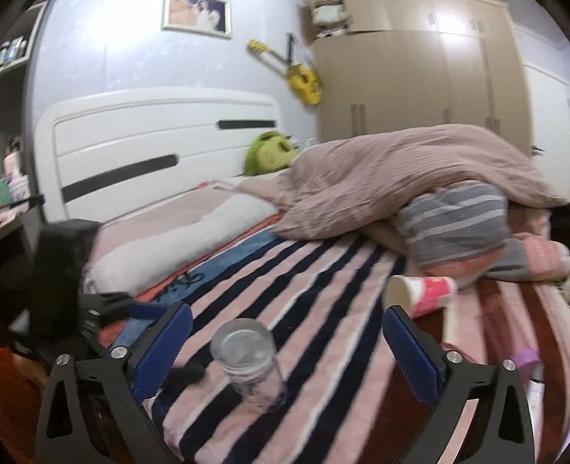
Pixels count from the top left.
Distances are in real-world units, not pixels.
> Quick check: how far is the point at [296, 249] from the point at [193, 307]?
314 millimetres.
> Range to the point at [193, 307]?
412 millimetres.
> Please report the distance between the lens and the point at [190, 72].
960 millimetres.
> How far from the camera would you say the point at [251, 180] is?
968 millimetres.
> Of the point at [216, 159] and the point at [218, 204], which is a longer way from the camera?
The point at [216, 159].
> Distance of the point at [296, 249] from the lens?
622 millimetres.
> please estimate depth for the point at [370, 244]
637 millimetres.
